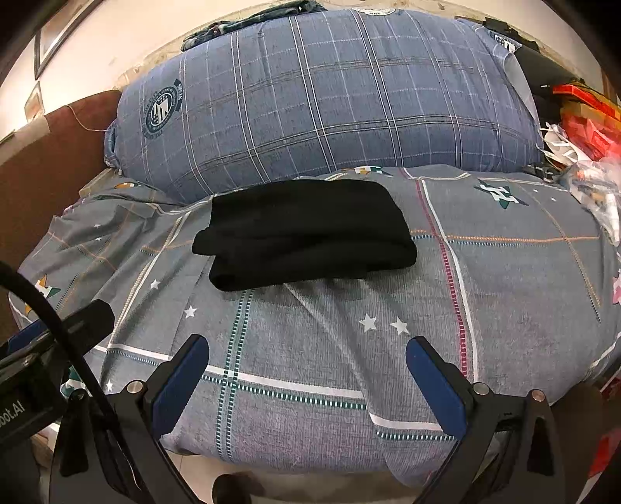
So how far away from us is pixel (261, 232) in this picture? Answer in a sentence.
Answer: In camera coordinates, pixel (261, 232) has a depth of 0.220 m.
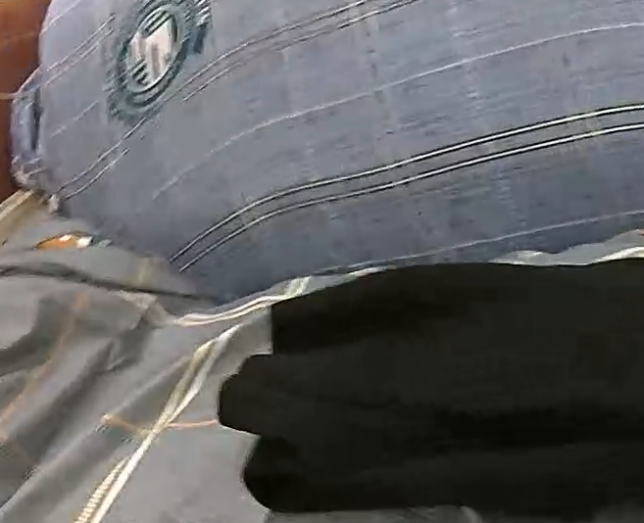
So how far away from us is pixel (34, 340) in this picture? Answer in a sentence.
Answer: In camera coordinates, pixel (34, 340) has a depth of 0.508 m.
